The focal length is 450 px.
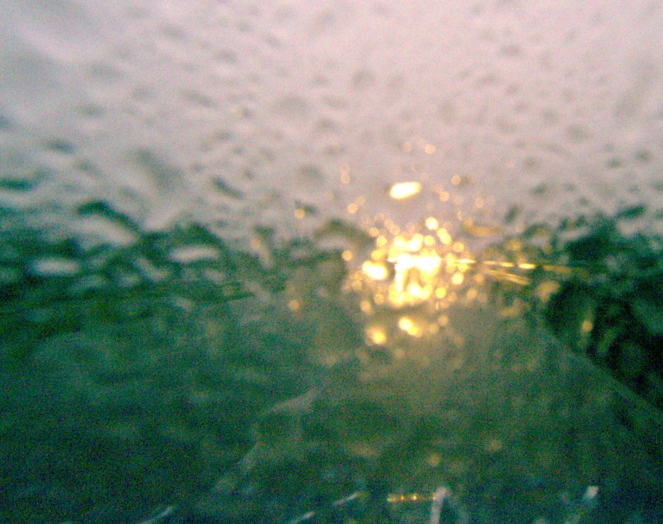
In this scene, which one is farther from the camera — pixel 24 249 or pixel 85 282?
pixel 85 282

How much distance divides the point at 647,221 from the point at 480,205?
51.3 ft

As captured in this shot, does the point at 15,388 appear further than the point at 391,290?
No

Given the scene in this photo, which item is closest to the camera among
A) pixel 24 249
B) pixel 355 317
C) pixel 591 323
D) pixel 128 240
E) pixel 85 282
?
pixel 591 323

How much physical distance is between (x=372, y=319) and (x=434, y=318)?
187 cm

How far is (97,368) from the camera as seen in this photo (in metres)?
9.04

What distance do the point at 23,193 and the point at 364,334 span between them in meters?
51.1

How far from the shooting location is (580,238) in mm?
54815

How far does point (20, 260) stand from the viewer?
51017 mm

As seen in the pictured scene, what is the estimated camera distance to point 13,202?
51.7 m

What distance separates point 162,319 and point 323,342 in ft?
28.5

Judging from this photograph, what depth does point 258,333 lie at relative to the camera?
39.3 feet

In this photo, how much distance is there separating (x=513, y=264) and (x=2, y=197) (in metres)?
49.9

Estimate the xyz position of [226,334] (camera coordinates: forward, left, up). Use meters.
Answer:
(12.11, 2.37, -1.79)

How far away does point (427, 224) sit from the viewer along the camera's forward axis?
13.7 ft

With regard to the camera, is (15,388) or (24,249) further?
(24,249)

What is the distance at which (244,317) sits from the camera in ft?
50.5

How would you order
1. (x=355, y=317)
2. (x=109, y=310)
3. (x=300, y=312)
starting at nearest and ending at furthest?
(x=355, y=317)
(x=300, y=312)
(x=109, y=310)

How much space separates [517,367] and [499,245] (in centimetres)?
4387

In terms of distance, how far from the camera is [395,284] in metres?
28.2

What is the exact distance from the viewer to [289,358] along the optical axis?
27.2ft

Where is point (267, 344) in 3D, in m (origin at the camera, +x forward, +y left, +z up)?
(10.07, 1.17, -1.73)

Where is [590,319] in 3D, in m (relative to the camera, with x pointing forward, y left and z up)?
(9.62, -6.22, -1.41)
